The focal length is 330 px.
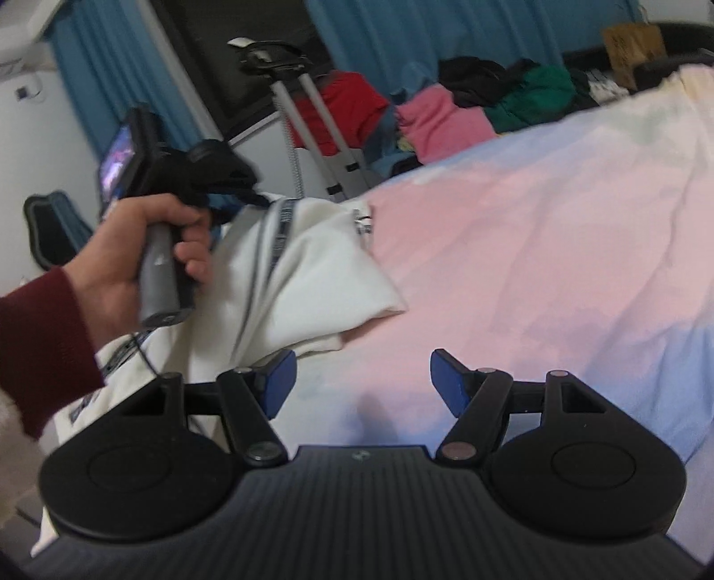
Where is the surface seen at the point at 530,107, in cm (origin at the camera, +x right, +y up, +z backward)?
(56.2, 59.5, -91.1)

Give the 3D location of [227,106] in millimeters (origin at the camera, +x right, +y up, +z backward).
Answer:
(-794, 1026, -1622)

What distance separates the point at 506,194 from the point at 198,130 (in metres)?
1.752

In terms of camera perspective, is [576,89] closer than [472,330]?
No

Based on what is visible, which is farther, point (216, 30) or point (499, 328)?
point (216, 30)

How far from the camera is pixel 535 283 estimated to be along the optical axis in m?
0.257

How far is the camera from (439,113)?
118.4cm

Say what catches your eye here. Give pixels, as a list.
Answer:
- dark striped band [282,232]

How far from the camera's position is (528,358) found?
0.207 meters

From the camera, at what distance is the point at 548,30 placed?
1.070m

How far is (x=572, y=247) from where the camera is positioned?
26.3 centimetres

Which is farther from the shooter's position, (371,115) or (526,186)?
(371,115)

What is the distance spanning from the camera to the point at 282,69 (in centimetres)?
94.9

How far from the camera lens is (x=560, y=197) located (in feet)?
1.042

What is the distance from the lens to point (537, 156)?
39.5 cm

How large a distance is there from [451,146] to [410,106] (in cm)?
31.9

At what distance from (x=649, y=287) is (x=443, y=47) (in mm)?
1557

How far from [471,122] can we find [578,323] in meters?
1.080
